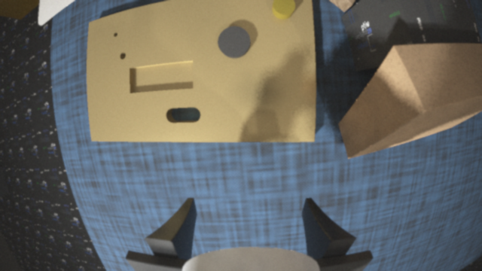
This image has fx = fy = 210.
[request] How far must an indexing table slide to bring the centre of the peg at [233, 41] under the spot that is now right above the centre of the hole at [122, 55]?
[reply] 4 inches
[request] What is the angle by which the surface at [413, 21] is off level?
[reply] 0°
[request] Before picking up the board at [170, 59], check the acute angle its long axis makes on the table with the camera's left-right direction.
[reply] 1°
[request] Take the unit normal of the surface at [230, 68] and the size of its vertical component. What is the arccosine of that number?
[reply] 0°
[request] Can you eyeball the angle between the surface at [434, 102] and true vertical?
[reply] 63°
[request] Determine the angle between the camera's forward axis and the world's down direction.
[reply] 12°
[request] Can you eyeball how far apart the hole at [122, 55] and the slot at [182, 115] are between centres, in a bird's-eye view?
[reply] 3 inches
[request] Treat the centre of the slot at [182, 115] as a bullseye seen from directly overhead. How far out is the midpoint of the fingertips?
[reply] 3 inches
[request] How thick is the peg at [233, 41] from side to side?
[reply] 1 inch
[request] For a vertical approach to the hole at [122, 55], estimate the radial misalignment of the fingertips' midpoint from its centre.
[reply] 6 inches
